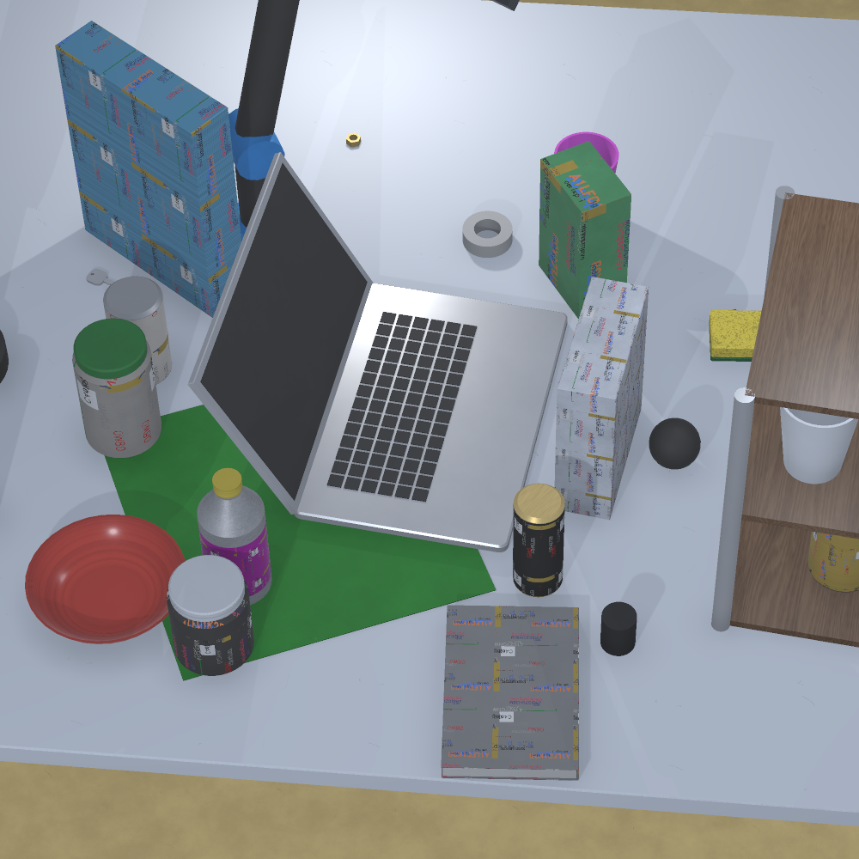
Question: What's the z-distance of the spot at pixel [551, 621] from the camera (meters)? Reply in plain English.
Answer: The camera is 2.84 m from the spot at pixel [551, 621].

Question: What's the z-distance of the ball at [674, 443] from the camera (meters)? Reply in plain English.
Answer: The camera is 2.96 m from the ball at [674, 443].

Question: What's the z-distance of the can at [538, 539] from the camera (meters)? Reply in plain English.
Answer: The camera is 2.81 m from the can at [538, 539].

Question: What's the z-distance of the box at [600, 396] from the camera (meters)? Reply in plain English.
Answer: The camera is 2.80 m from the box at [600, 396].

